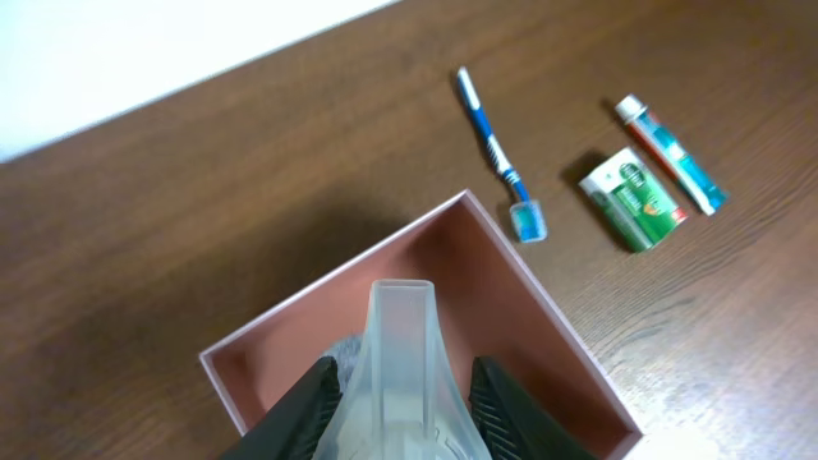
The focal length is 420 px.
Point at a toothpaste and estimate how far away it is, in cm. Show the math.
Position in the image: (640, 120)
Opposite edges: (622, 100), (719, 207)
Apparent span = √((719 - 622)² + (207 - 100)²) = 144 px
Physical span ≈ 14.6 cm
Depth = focal length × physical span / apparent span = 420 × 14.6 / 144 = 42.6 cm
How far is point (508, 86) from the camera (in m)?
0.434
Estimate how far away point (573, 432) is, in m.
0.309
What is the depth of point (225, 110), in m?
0.376
